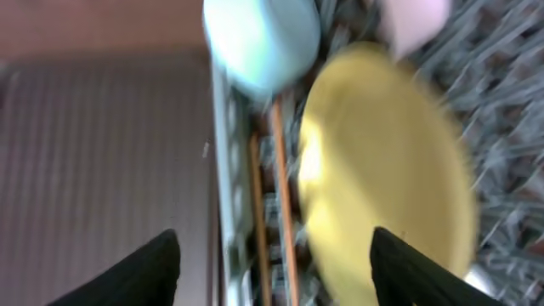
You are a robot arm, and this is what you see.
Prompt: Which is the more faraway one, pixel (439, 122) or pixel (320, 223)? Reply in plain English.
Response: That would be pixel (320, 223).

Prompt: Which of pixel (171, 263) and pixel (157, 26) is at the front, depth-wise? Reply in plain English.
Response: pixel (171, 263)

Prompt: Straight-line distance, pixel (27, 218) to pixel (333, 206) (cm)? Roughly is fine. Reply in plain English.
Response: That's roughly 35 cm.

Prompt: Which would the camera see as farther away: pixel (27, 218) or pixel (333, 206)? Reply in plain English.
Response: That's pixel (27, 218).

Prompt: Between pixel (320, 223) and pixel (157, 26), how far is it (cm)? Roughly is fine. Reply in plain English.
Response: Estimated: 31 cm.

